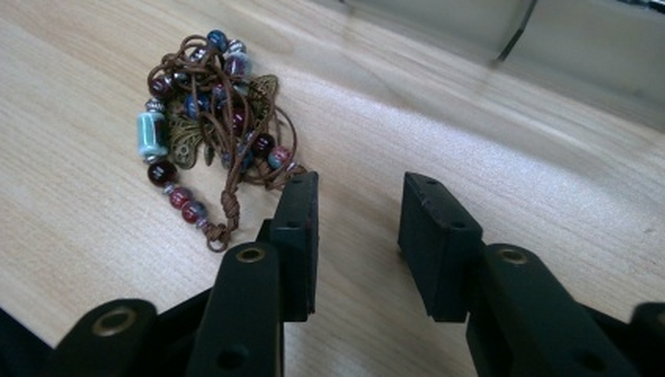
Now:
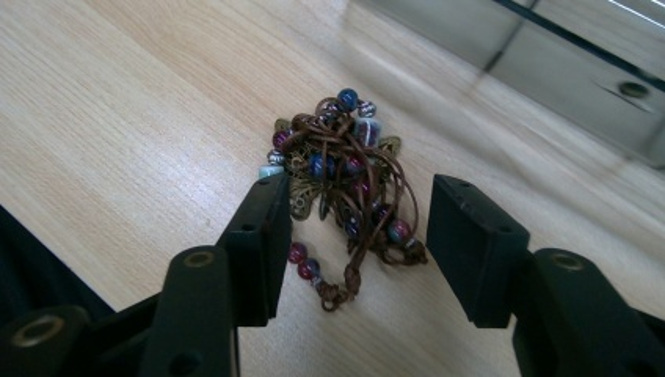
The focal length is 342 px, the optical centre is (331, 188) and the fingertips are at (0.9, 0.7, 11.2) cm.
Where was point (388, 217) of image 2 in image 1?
[266, 146]
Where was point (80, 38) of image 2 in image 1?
out of view
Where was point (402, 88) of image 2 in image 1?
[275, 34]
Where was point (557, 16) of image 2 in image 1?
out of view
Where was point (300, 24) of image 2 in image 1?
out of view
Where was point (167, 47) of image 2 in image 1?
[53, 30]
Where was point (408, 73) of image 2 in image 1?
[281, 22]
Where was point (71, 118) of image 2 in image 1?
out of view
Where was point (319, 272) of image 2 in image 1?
[204, 214]
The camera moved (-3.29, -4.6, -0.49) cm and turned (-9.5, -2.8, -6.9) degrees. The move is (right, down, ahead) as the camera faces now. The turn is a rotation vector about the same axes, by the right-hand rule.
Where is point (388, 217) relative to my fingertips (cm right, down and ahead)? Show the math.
Match in image 1: (266, 146)
Lens distortion: small
With the camera's turn undone = (266, 146) rotated by (9.5, 2.8, 6.9) degrees = (290, 81)
Parallax in y = 81 - 217 = -136 px
Pixels from centre = 81 - 188 = -107 px
Depth = (focal length * move down - pixels from centre * move ahead) / parallax = (342 * (-4.6) - (-107) * (-0.49)) / (-136) = (-1573.2 - 52.43) / (-136) = -1625.63 / (-136) = 12.0 cm
Right of the camera = (x - centre x) * depth / focal length = (388 - 331) * 12.0 / 342 = 2.0 cm
Down from the camera = (y - centre y) * depth / focal length = (217 - 188) * 12.0 / 342 = 1.0 cm
From the fingertips = (right, down, depth) - fingertips = (2.0, 1.0, 12.0) - (0.9, 0.7, 11.2) = (1.1, 0.3, 0.8) cm
Is that point where the fingertips would close? maybe
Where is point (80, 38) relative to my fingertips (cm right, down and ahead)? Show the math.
Match in image 1: out of view, so can't triangulate
Depth by eye ≈ 14.8 cm
Right of the camera = (x - centre x) * depth / focal length = (80 - 331) * 14.8 / 342 = -10.9 cm
Down from the camera = (y - centre y) * depth / focal length = (38 - 188) * 14.8 / 342 = -6.5 cm
From the fingertips = (right, down, depth) - fingertips = (-10.9, -6.5, 14.8) - (0.9, 0.7, 11.2) = (-11.8, -7.2, 3.6) cm
Is that point where the fingertips would close? no
